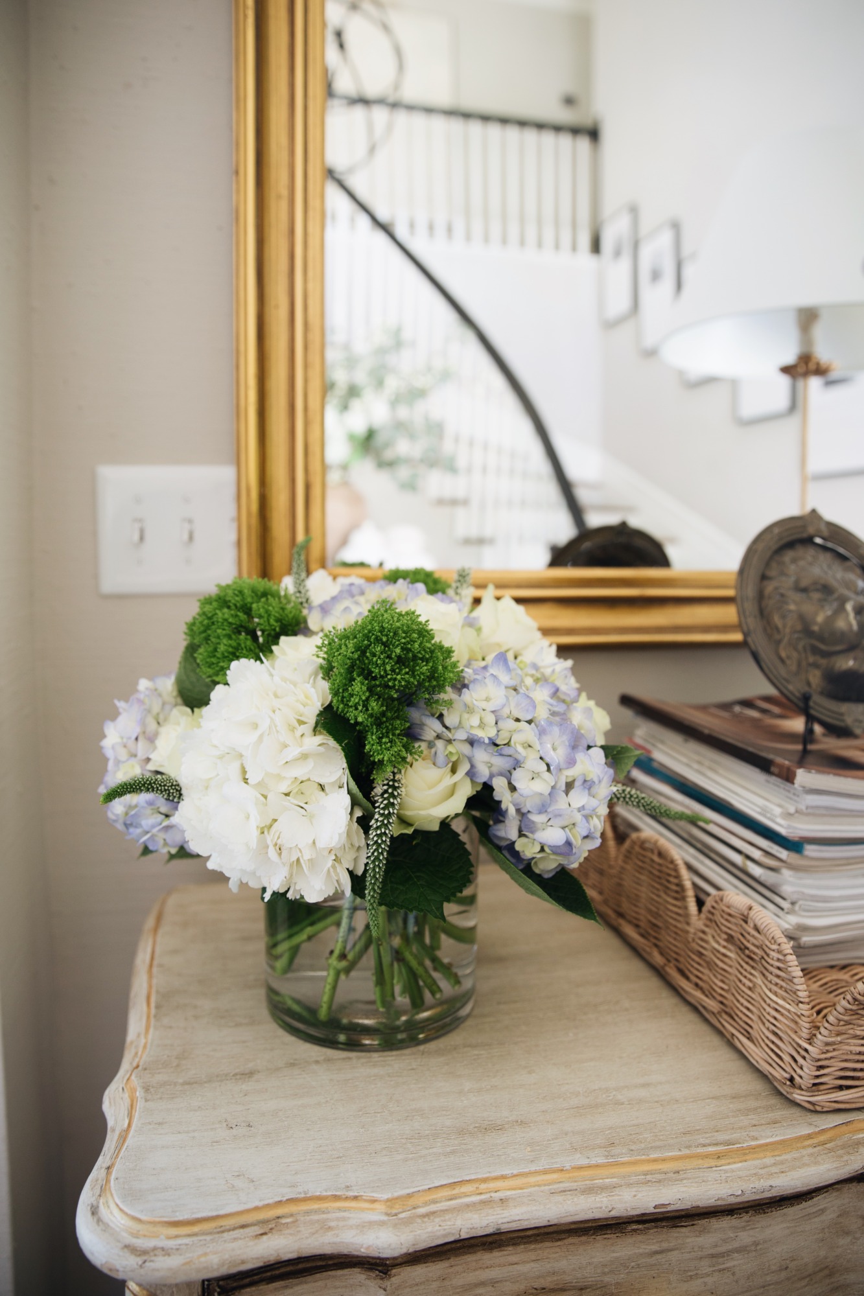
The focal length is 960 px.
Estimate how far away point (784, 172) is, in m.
0.902
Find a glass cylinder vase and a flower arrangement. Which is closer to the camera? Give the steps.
Glass cylinder vase: at (369, 969), depth ≈ 62.8 cm
Flower arrangement: at (369, 763), depth ≈ 56.2 cm
Depths: 56.2 < 62.8
Closer to the camera: flower arrangement
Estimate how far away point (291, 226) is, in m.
0.811
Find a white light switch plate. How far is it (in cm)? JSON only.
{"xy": [165, 527], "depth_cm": 82.3}
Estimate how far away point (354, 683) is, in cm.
52.3
